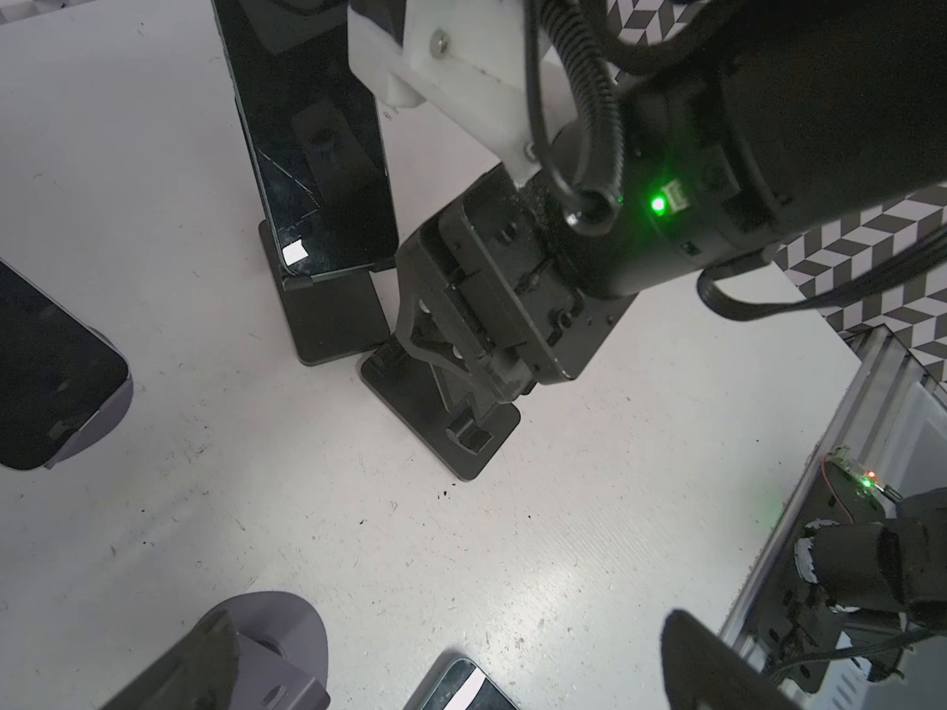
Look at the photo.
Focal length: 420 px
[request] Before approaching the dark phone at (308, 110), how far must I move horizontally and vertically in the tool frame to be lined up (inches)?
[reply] Aligning the claw with the dark phone at (308, 110) in the gripper's frame takes 2.6 in left and 4.2 in up.
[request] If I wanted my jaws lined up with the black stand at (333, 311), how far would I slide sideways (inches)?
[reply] Roughly 2.9 in left for the black stand at (333, 311).
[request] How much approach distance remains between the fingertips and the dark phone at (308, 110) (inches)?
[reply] Estimated 8.1 in.
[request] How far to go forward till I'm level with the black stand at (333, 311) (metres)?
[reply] 0.250 m from the fingertips.
